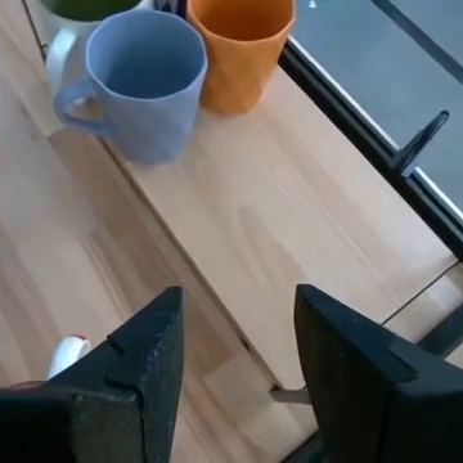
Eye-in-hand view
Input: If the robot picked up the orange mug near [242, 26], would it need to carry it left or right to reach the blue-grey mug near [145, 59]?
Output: Left
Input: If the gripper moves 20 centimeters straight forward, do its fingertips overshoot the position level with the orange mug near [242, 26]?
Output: No
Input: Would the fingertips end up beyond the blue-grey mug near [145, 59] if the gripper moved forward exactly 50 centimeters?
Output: Yes
